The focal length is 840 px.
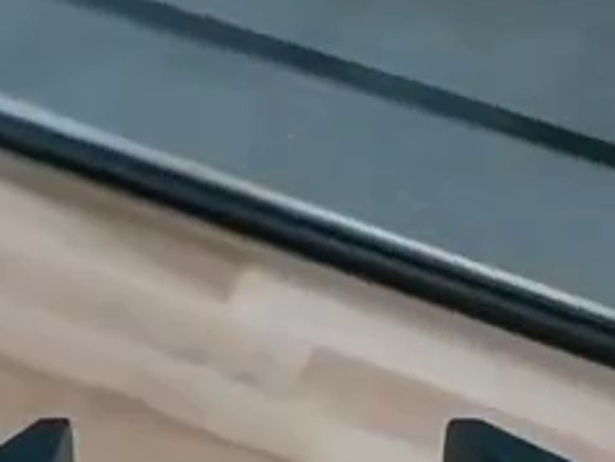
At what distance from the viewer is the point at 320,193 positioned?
5.586 feet

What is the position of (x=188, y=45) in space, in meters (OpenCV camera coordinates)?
(-0.271, -0.411, 1.911)

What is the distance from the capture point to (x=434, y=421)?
0.469m

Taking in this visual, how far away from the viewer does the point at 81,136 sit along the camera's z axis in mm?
534

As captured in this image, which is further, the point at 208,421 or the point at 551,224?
the point at 551,224

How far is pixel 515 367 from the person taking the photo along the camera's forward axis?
0.499 m

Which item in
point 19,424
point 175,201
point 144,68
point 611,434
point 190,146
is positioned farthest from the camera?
point 144,68

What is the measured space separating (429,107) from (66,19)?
0.829 m

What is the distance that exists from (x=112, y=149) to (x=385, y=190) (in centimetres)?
123.7

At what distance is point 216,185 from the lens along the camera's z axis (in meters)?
0.527

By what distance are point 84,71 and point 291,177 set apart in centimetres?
51.2

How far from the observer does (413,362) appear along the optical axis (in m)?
0.489

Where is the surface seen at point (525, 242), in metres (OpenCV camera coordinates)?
(0.417, 0.026, 1.718)

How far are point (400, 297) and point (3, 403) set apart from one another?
237 millimetres

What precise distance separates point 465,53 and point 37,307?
1713 millimetres

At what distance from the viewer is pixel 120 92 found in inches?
70.29

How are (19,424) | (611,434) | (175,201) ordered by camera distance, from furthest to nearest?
1. (175,201)
2. (611,434)
3. (19,424)

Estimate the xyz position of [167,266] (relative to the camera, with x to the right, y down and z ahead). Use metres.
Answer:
(-0.084, 0.021, 0.498)

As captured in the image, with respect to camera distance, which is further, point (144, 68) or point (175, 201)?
point (144, 68)

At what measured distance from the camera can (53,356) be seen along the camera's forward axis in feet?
1.473

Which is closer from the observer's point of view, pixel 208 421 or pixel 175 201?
pixel 208 421

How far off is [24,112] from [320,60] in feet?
4.758

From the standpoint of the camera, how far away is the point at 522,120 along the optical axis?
76.21 inches
